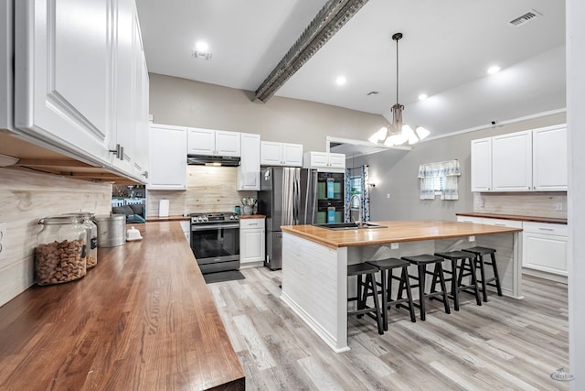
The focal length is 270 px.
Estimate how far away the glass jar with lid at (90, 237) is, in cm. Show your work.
Edge pixels: (69, 212), (93, 267)
Actual size ≈ 31.4 cm
Size in pixels = √((93 - 69)² + (267 - 212)²) = 60 px
Distance from the camera = focal length × actual size / size in pixels = 270 × 31.4 / 60 = 141.3 cm
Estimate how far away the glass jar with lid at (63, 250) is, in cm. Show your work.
Edge pixels: (60, 216), (60, 283)
Actual size ≈ 29.2 cm
Size in pixels = 283 - 216 = 67 px
Distance from the camera = focal length × actual size / size in pixels = 270 × 29.2 / 67 = 117.7 cm
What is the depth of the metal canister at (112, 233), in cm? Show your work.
Edge pixels: (110, 214), (110, 247)
Actual size ≈ 24.2 cm
Size in pixels = 247 - 214 = 33 px
Distance from the camera = focal length × actual size / size in pixels = 270 × 24.2 / 33 = 198.0 cm
